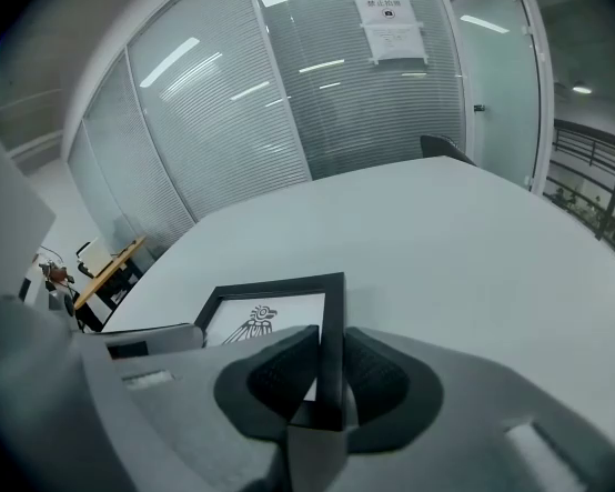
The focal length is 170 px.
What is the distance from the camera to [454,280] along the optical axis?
143 mm

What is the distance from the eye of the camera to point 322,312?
0.127 m

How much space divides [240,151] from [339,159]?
70.0cm

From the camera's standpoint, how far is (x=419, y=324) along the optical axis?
0.128 meters

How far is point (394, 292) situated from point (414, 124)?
1189 mm

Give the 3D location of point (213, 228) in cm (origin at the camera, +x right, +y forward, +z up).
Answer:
(-31.6, 53.6, 5.9)

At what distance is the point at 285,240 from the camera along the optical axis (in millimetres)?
319

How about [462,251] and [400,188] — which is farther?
[400,188]

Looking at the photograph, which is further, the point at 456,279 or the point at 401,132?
the point at 401,132

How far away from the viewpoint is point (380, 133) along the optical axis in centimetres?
88.2

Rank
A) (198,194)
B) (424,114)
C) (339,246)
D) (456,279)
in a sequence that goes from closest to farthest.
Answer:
(456,279) → (339,246) → (424,114) → (198,194)

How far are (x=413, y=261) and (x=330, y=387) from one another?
6.66 inches

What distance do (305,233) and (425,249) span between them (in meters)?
0.205

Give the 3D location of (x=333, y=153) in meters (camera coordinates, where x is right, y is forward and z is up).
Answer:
(0.161, 1.009, 0.604)

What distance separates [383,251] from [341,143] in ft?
3.295

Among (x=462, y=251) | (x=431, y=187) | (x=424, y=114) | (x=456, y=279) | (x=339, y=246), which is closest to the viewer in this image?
(x=456, y=279)

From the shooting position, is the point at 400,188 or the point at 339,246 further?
the point at 400,188

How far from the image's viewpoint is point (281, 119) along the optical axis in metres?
0.925

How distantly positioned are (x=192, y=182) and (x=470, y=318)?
174.5cm

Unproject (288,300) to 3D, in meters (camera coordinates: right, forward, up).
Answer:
(-0.017, 0.143, -0.047)

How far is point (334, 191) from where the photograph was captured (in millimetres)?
439

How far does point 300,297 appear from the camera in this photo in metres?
0.141

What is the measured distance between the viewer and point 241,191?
4.181ft
